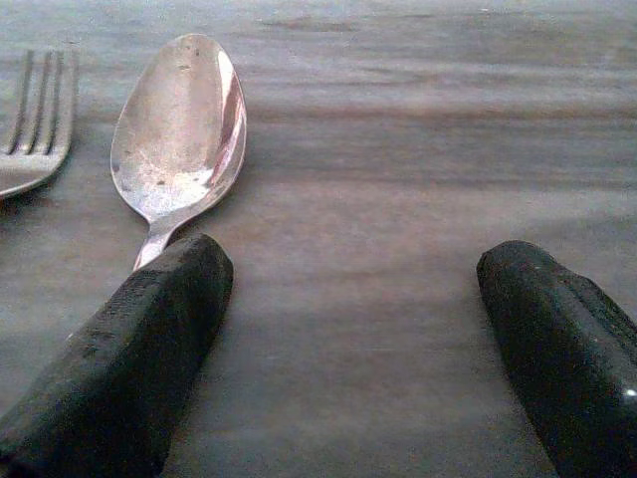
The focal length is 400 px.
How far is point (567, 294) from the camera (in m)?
0.07
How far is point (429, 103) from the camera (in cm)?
14.3
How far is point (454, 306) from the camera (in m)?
0.10
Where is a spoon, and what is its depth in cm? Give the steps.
Location: (178, 128)
Edge pixels: (110, 151), (244, 151)
Size in pixels = 244 - 110 = 134 px
Real size: about 4.0 cm
Depth = focal length * real size / size in pixels = 400 * 4.0 / 134 = 11.9 cm
